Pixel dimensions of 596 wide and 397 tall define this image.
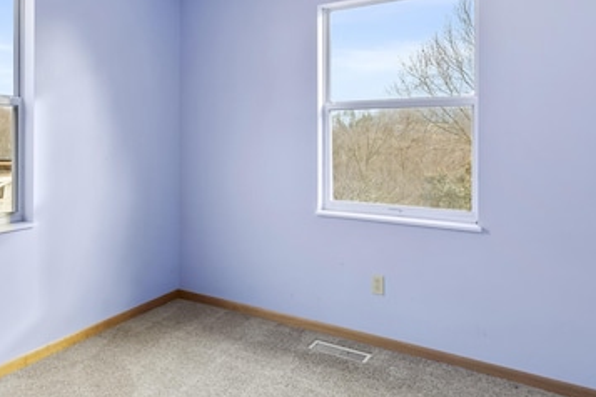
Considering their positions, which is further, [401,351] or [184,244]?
[184,244]

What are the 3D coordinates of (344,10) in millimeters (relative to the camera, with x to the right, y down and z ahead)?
(292, -1222, 3101)

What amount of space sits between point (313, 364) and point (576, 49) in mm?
2081

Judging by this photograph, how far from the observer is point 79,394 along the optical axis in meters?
2.35

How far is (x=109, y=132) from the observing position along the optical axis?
304 centimetres

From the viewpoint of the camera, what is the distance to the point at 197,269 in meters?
3.72

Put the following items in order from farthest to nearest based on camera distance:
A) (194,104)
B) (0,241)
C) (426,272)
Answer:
1. (194,104)
2. (426,272)
3. (0,241)

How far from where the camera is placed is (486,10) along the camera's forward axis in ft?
8.63

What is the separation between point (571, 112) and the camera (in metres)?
2.51

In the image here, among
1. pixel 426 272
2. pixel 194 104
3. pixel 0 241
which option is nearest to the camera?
pixel 0 241

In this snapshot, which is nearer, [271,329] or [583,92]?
[583,92]

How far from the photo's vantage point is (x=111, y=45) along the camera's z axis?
295cm

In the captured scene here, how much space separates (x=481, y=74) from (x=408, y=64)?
43cm

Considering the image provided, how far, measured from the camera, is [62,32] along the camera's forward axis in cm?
260

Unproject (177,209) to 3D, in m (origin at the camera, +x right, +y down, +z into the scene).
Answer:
(-0.96, 0.08, 3.74)

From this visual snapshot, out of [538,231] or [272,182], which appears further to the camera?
[272,182]

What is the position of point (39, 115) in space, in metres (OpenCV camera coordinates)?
(-1.47, -0.46, 2.52)

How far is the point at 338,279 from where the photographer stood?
3197mm

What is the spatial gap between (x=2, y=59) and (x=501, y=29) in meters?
2.68

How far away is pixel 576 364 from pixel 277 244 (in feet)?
5.53

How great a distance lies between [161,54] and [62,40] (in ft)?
2.98

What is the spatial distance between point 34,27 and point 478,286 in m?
2.80

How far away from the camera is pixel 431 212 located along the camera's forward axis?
2986 mm
